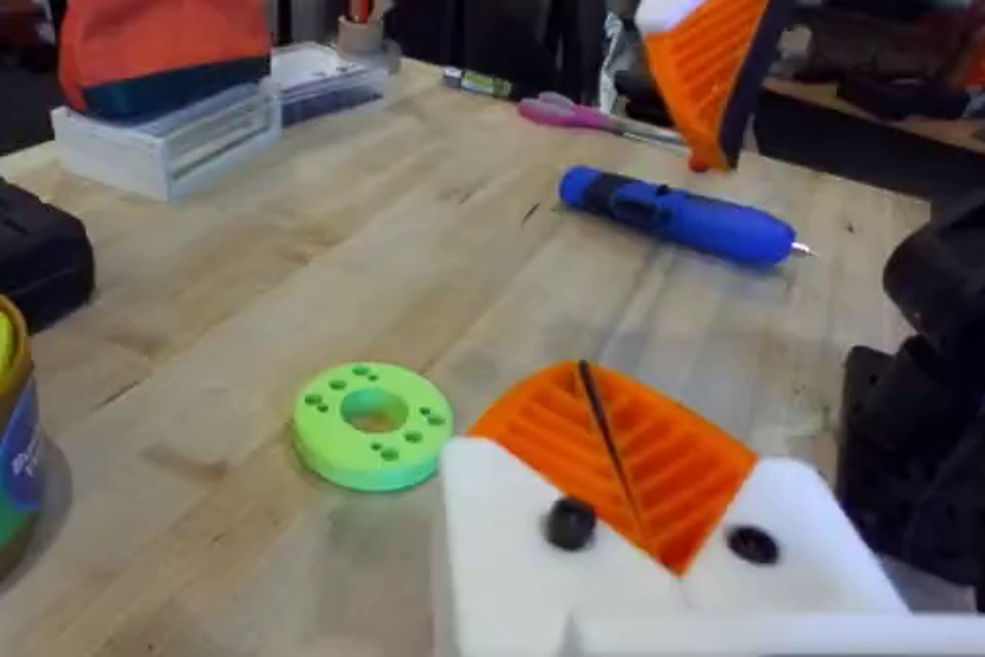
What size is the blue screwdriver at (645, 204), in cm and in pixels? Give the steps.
Physical size ≈ 20.2 cm
Opposite edges: (562, 178), (790, 250)
Size in the image = sqrt((790 - 562)^2 + (250 - 178)^2) = 239 px
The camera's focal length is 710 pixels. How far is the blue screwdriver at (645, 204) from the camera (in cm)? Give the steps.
Depth = focal length * physical size / size in the image = 710 * 20.2 / 239 = 60.0 cm
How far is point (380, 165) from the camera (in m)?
0.708
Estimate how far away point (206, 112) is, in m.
0.629
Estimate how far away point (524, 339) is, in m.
0.496
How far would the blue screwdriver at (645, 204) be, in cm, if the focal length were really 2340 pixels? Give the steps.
Depth = focal length * physical size / size in the image = 2340 * 20.2 / 239 = 197.8 cm
